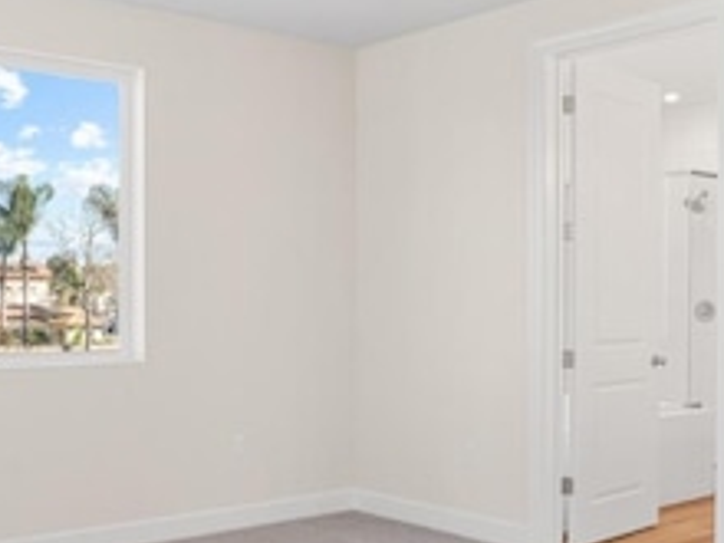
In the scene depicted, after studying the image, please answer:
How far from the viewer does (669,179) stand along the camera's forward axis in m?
7.06

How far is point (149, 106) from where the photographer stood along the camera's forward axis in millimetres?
4967

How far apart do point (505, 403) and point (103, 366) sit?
6.22 feet

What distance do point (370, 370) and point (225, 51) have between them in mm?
1854

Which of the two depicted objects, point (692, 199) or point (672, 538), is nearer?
point (672, 538)

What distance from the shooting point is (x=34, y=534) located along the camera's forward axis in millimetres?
4486

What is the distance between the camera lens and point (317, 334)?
18.7 feet

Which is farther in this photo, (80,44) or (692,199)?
(692,199)

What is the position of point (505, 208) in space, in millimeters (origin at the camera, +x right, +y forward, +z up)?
(656, 5107, 292)

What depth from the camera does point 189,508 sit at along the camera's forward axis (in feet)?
16.6

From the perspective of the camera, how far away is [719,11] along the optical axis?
4299 millimetres

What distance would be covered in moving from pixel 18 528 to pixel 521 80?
304 centimetres

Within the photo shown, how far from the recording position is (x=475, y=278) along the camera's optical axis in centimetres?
524

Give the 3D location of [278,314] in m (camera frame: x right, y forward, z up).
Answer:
(-0.45, 5.50, -0.22)

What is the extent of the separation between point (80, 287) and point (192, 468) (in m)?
1.05

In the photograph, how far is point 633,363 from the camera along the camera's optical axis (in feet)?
17.8

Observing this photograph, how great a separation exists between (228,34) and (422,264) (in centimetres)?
153

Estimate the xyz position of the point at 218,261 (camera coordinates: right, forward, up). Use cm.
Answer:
(-73, 524, 5)

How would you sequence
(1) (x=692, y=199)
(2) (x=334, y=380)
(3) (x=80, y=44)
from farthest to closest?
(1) (x=692, y=199)
(2) (x=334, y=380)
(3) (x=80, y=44)

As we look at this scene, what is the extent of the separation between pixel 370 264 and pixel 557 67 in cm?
147

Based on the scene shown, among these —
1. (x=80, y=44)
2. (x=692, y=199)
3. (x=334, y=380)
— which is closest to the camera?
(x=80, y=44)

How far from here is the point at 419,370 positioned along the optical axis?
550 cm
